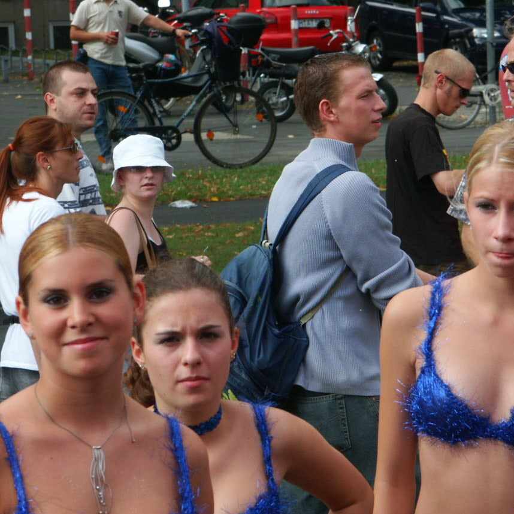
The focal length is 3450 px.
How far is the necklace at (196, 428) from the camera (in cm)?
538.0
